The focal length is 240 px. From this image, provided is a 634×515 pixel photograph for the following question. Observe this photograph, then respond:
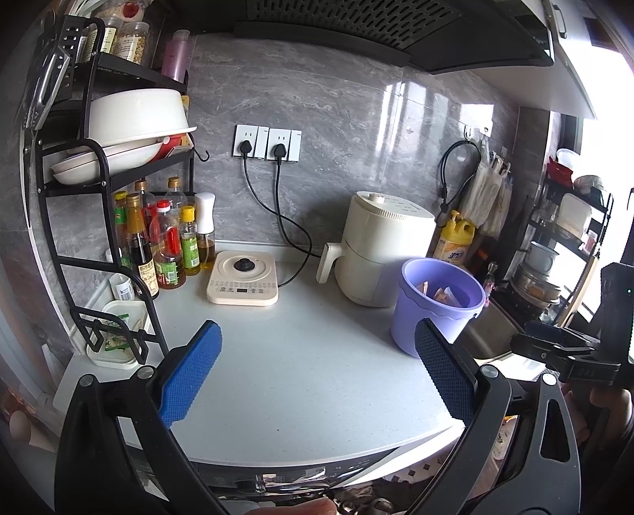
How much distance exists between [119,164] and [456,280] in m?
0.676

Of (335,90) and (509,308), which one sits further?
(509,308)

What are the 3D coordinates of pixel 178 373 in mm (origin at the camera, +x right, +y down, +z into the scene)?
(-49, 42, 69)

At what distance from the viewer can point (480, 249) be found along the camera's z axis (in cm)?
83.3

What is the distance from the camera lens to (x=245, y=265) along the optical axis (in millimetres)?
628

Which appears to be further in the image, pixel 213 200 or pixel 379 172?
pixel 379 172

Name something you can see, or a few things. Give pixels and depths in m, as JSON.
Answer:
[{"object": "countertop", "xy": [301, 357], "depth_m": 0.441}]

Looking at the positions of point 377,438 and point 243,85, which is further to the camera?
point 243,85

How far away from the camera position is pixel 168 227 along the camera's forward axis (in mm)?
478

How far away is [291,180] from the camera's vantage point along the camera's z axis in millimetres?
652

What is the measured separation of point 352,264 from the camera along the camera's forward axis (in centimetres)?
58.5

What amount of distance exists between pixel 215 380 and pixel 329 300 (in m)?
0.350

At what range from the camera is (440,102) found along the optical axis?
59.4 centimetres

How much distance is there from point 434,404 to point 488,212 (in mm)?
685

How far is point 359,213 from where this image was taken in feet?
1.817

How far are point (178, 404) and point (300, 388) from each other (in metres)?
0.359

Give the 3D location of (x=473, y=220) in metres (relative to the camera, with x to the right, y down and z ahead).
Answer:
(0.558, -0.120, 0.734)

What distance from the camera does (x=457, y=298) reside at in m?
0.502
